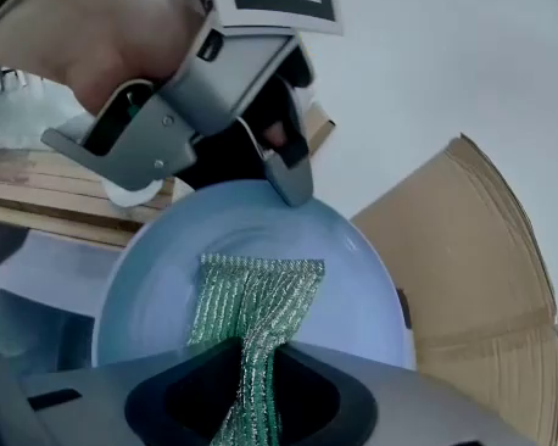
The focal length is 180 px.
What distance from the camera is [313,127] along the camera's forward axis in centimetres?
65.6

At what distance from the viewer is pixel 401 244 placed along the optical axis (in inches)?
12.14

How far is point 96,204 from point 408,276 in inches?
48.61

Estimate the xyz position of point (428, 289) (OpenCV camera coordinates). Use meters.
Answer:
(0.239, 0.097, 0.240)

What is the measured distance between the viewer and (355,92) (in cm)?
54.6

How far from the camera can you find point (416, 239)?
286 mm

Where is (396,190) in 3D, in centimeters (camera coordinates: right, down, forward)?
(24.0, -7.0, 35.0)

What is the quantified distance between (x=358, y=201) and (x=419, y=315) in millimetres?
284

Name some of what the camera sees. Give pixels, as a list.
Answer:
- plate [360, 289]
- green mesh scrubber [250, 311]

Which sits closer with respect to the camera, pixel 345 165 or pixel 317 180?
pixel 345 165

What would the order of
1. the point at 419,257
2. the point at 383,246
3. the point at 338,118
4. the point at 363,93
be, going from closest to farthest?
the point at 419,257, the point at 383,246, the point at 363,93, the point at 338,118

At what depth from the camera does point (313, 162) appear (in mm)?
690

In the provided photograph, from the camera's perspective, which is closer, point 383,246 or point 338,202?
point 383,246

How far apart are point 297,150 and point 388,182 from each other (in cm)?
35.0

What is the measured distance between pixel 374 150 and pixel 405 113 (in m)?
0.11

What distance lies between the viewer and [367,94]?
491 millimetres

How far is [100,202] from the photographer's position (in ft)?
2.30

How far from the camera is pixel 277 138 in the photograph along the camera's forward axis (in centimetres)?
10.7
